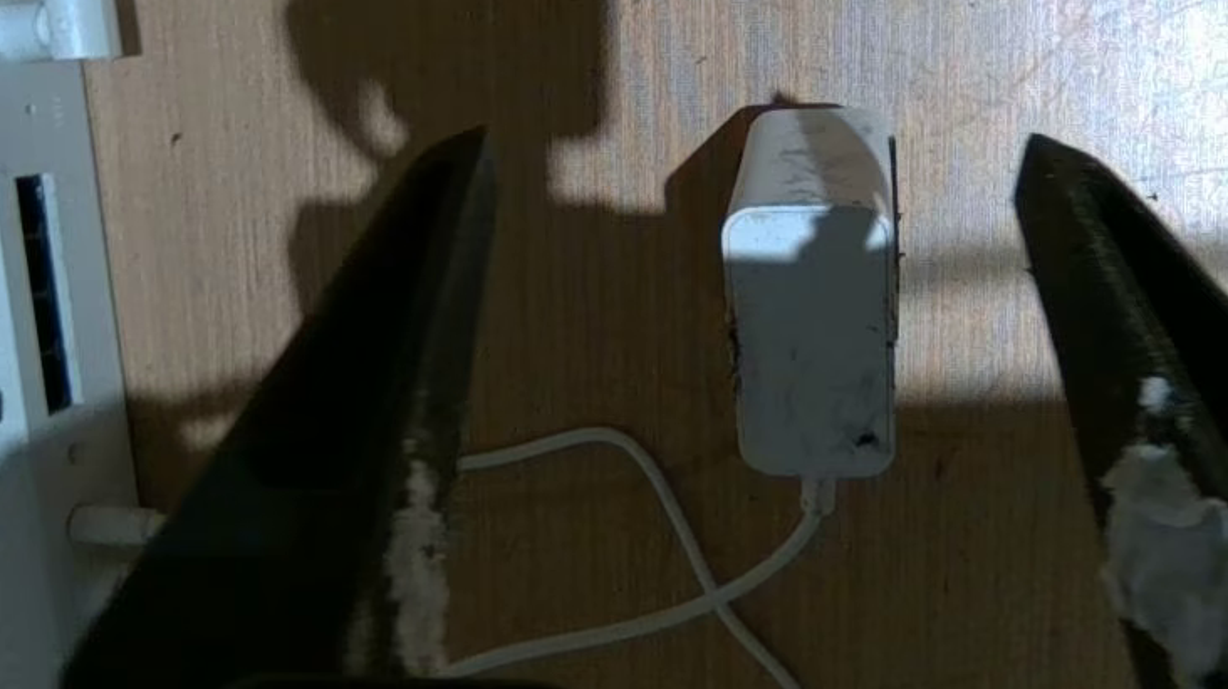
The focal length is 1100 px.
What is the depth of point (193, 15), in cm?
24.9
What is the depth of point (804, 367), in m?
0.186
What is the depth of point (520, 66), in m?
0.236
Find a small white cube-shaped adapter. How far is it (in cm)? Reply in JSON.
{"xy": [809, 222], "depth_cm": 17.3}
